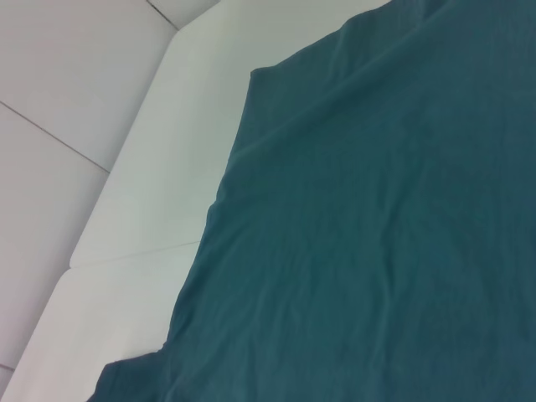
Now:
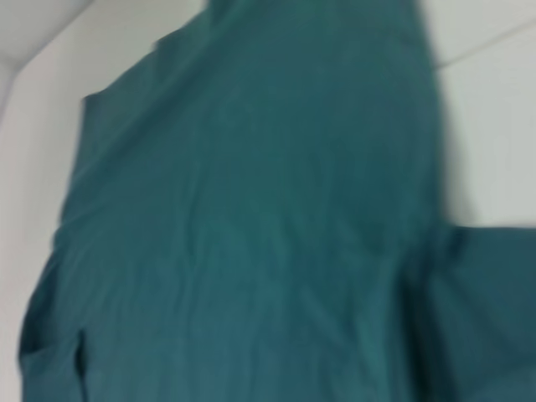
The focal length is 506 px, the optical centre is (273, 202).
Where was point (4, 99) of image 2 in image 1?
[161, 58]
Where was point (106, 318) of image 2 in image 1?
[265, 321]
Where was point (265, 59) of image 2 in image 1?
[507, 57]
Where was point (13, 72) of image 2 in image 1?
[174, 33]
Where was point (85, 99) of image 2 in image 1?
[254, 72]
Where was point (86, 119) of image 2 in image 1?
[253, 94]
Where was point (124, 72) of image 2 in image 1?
[303, 49]
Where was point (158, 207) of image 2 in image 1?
[339, 209]
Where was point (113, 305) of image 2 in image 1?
[275, 308]
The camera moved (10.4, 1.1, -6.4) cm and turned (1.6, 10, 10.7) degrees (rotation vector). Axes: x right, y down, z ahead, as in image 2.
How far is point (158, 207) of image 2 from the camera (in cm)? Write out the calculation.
In image 1: (339, 209)
Lens distortion: small
Corrected for the turn = (339, 209) rotated by (-1.6, -10, -10.7) degrees = (252, 219)
Parallax in x = 252 - 158 = 94 px
Pixels from centre = 252 - 273 = -21 px
Depth = (focal length · move right - pixels from centre · move ahead) / parallax = (506 · 10.4 - (-21) · (-6.4)) / 94 = (5262.4 - 134.4) / 94 = 5128 / 94 = 54.6 cm
